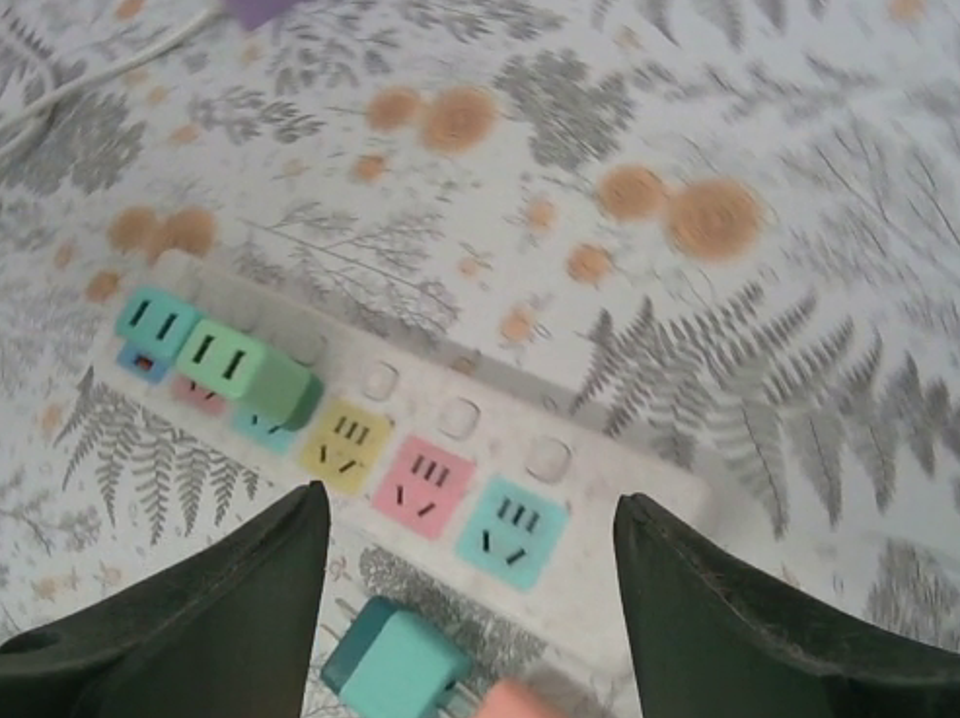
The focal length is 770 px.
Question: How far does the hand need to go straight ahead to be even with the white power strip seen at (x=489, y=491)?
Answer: ~86 mm

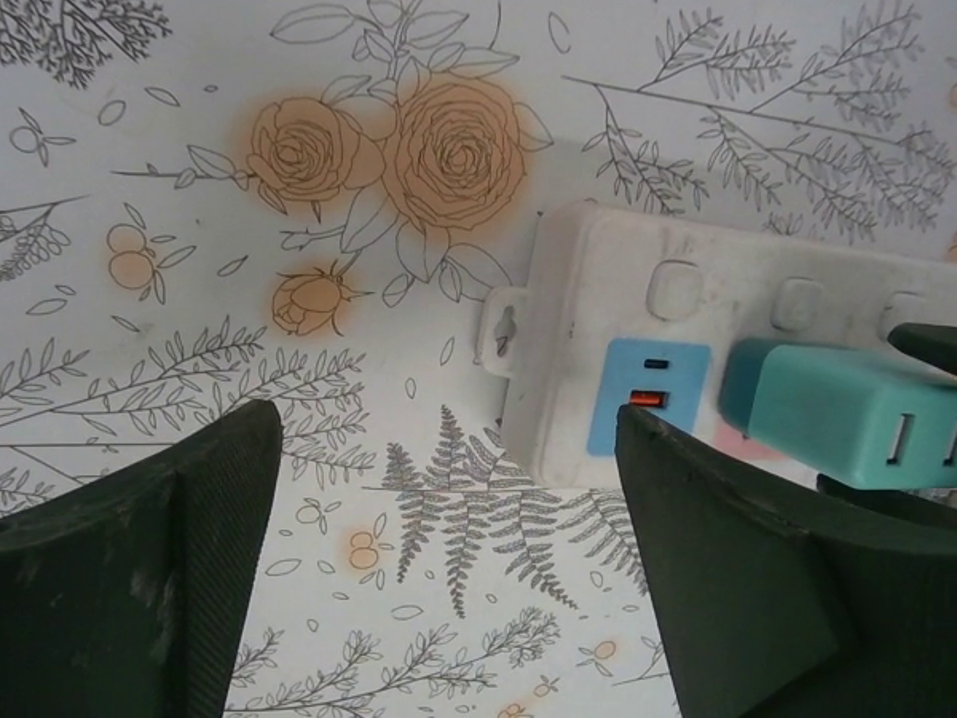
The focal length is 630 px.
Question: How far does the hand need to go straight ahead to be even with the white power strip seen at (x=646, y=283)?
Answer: ~35 mm

